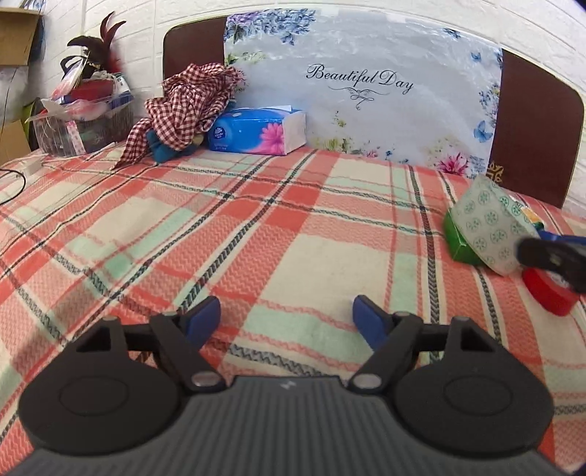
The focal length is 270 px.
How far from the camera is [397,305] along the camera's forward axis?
15.8 centimetres

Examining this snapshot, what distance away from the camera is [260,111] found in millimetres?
378

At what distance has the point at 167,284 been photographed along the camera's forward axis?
16.8 cm

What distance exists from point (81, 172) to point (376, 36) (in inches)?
20.25

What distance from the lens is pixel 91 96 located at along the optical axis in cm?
39.1

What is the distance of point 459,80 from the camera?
1.008ft

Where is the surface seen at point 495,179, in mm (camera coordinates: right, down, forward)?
(360, -97, 359)

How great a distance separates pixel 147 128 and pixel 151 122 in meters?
0.011

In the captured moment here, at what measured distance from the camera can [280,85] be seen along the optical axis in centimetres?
40.7

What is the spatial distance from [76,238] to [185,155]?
220 mm

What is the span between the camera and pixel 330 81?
38.1cm

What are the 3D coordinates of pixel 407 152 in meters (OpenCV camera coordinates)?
(0.197, -0.137, 0.399)

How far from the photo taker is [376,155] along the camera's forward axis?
421 millimetres

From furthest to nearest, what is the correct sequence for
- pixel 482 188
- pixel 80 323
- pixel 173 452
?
pixel 482 188 > pixel 80 323 > pixel 173 452

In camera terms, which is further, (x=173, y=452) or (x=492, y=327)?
(x=492, y=327)

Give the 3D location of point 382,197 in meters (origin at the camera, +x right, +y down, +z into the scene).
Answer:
(0.103, -0.041, 0.277)

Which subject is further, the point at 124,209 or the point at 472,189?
the point at 124,209

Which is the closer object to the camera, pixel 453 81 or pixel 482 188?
pixel 482 188

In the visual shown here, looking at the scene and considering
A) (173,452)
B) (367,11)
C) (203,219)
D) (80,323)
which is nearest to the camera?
(173,452)

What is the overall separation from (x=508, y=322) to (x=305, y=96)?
0.415 metres

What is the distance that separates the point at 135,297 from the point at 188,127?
0.265 meters

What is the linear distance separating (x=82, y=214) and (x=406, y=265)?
0.319 metres

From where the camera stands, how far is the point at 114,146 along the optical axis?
45.6 centimetres
